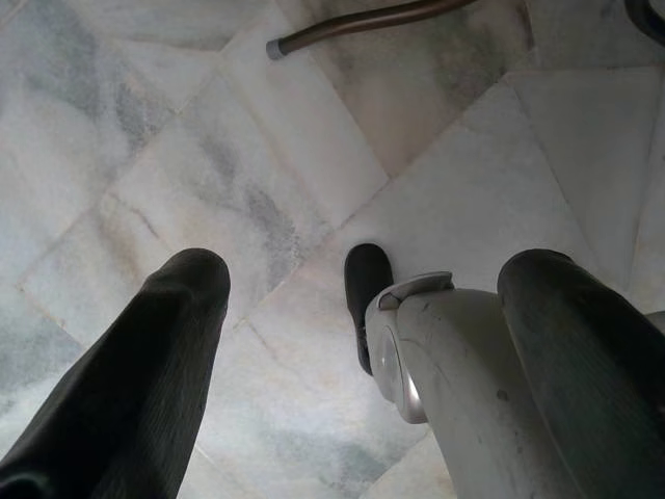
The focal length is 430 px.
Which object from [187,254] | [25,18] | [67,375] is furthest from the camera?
[25,18]

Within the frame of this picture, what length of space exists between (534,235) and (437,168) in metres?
0.174

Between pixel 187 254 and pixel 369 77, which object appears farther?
pixel 369 77

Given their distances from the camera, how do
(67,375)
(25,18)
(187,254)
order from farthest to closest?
(25,18), (187,254), (67,375)

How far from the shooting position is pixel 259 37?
1.969 ft

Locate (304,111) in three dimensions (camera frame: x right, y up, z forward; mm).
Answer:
(-48, 197, 606)

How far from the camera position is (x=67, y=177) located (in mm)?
607

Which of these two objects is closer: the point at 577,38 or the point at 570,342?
the point at 570,342

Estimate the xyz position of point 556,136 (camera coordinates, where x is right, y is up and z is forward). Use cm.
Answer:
(32.1, 16.4, 61.4)

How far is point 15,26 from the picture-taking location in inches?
23.41

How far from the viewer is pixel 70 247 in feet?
2.010

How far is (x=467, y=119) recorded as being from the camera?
0.610m

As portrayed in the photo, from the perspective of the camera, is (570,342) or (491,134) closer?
(570,342)

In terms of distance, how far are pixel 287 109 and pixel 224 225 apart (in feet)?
0.624

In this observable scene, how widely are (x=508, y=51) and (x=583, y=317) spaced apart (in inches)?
25.41

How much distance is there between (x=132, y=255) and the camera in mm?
614

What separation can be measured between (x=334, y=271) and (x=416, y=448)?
29.8 cm

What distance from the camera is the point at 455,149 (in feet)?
2.006

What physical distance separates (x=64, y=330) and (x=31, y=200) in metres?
0.197

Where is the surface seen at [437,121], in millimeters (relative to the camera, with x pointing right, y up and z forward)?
(145, 184, 609)

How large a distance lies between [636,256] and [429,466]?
0.445 m

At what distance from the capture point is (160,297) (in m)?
0.075

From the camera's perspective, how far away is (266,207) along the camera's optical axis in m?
0.613
